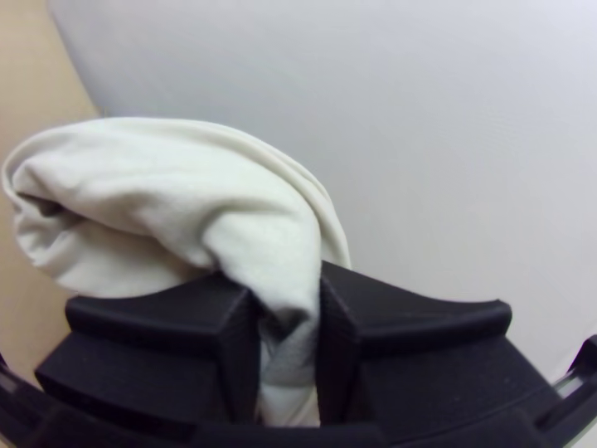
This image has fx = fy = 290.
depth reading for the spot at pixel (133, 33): 32 cm
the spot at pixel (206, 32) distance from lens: 32 cm
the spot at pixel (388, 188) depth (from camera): 36 cm
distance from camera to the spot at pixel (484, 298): 40 cm
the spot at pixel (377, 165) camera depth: 35 cm
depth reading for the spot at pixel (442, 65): 30 cm
